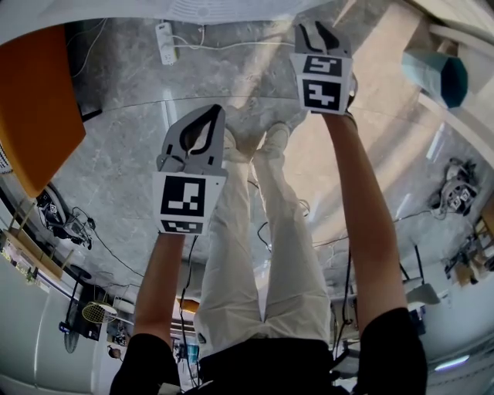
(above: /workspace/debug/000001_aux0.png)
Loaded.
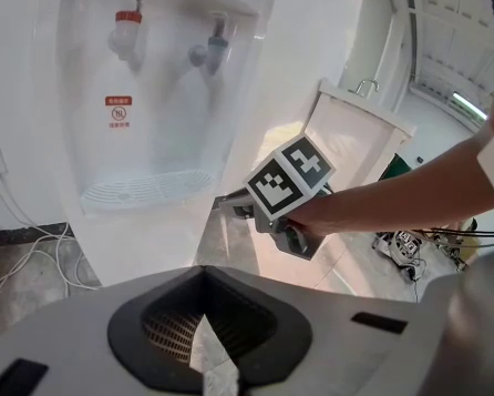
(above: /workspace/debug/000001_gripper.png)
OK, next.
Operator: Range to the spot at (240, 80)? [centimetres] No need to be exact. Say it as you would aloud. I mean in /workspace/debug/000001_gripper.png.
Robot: twenty-three centimetres
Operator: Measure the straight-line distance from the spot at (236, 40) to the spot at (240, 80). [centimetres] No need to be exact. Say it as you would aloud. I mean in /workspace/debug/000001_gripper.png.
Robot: six centimetres
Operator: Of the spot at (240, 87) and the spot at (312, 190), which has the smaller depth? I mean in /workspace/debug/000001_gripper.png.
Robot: the spot at (312, 190)
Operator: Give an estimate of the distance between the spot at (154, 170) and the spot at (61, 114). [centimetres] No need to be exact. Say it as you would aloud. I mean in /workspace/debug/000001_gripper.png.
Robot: seventeen centimetres
